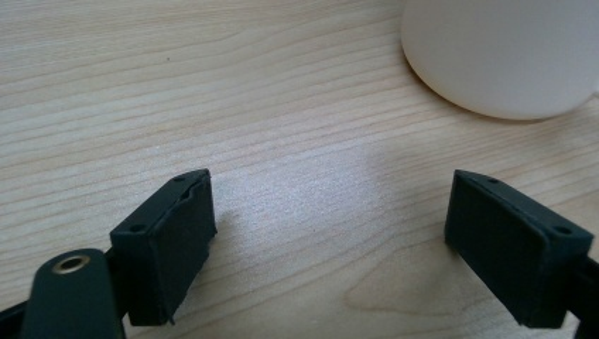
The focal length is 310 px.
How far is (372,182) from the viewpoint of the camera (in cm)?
11.1

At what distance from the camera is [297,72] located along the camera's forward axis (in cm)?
13.8

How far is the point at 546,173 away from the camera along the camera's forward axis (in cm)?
11.3

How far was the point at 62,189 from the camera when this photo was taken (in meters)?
0.110

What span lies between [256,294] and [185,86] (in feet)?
0.302

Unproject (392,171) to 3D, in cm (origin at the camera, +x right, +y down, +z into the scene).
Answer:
(3.4, 0.1, 11.4)

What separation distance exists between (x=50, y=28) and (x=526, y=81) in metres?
0.211

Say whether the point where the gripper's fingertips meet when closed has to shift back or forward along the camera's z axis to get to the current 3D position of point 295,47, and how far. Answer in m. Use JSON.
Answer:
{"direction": "forward", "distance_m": 0.032}

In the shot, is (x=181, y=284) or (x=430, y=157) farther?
(x=430, y=157)

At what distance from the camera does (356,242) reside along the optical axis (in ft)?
0.332

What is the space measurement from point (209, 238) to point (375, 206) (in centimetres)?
5.6

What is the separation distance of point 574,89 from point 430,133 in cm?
4.8

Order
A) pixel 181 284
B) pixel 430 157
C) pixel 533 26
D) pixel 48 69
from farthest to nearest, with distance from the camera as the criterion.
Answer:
pixel 48 69, pixel 430 157, pixel 533 26, pixel 181 284

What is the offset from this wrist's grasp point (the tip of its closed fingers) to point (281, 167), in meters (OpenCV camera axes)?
(-0.016, -0.008, 0.001)

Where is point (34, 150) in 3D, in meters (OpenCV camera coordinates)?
(-0.103, -0.008, 0.118)

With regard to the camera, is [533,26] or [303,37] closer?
[533,26]

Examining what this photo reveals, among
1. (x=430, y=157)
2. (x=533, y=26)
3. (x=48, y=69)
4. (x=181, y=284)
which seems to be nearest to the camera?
(x=181, y=284)

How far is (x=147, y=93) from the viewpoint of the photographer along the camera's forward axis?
0.132 metres

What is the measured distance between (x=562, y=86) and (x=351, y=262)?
0.094 m

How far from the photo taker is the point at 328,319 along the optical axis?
90mm

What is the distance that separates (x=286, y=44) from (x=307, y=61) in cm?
1.5

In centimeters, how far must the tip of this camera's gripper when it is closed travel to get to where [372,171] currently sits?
1.9

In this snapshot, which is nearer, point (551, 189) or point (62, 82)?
point (551, 189)

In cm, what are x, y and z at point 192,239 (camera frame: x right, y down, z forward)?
(-2.6, 1.7, 7.6)

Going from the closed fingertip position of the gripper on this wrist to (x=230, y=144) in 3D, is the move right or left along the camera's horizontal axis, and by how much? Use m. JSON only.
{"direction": "left", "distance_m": 0.036}

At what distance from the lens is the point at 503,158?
0.382 feet

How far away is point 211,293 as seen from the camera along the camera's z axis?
0.094 m
